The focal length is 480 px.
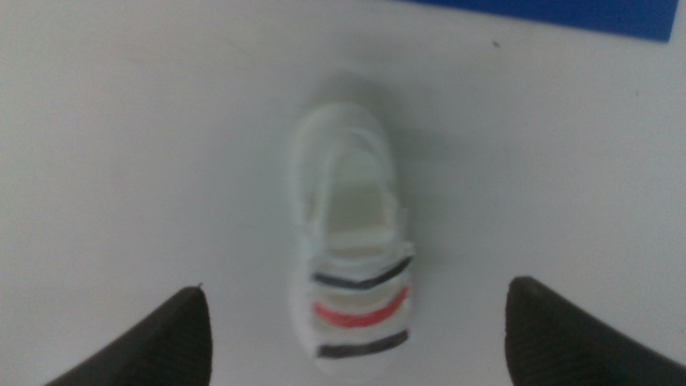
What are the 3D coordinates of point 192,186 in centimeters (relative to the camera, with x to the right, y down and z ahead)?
(-6.8, -0.4, 21.2)

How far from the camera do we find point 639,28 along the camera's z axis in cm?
23.0

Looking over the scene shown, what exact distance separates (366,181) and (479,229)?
0.225 ft

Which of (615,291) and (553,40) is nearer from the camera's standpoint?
(553,40)

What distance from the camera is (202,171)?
8.30 inches

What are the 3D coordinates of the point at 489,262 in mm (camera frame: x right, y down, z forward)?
(71, 33, 244)

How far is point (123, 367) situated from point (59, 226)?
154 mm

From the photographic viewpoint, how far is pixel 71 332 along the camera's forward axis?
0.221 m

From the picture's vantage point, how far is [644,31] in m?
0.230

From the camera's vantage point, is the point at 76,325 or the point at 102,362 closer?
the point at 102,362

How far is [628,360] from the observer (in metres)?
0.078

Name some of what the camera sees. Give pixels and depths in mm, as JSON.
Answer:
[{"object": "shoe", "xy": [348, 252], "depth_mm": 207}]

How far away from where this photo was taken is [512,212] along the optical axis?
9.41 inches

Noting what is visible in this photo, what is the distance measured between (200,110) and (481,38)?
0.413ft

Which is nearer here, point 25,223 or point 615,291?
point 25,223

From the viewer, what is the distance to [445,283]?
0.799 feet

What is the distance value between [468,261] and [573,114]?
3.40 inches

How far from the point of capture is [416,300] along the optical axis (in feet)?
0.797
